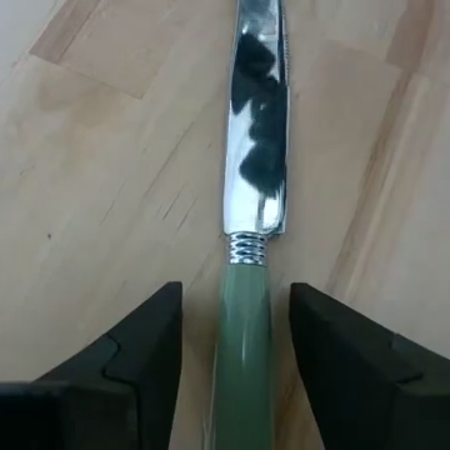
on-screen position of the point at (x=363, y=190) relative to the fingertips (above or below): above
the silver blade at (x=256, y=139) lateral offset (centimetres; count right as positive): +0.5
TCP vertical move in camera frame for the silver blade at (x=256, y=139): up
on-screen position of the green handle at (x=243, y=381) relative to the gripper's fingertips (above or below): below
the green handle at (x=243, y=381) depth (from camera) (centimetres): 9.5
